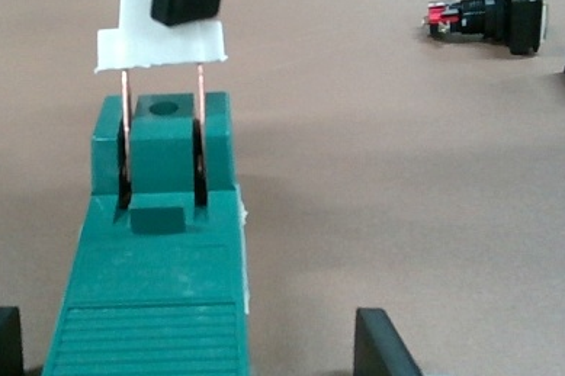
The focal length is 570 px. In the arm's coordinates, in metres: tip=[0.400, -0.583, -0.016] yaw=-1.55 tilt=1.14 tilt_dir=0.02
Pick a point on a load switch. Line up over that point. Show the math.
Load switch: at (153, 320)
Where the gripper would land: (187, 341)
Offset right in the image ≈ -0.005 m
Offset up in the image ≈ -0.025 m (measured parallel to the ground, though from here the point appears above the landing spot)
Image right, in the arm's axes = (cos(yaw), sin(yaw)) = (cos(-1.55), sin(-1.55)) = (0.021, -1.000)
Image up, in the arm's axes = (-sin(yaw), cos(yaw)) = (1.000, 0.021)
Move = offset right × image right + offset up × image up = -0.005 × (0.021, -1.000) + (-0.025) × (1.000, 0.021) = (-0.025, 0.004) m
Target = tip + move = (0.400, -0.583) + (-0.025, 0.004) = (0.375, -0.579) m
Distance to move = √((-0.025)² + 0.004²) = 0.025 m
Lined up before the move (within 0.02 m)? 0.025 ≥ 0.02, so no
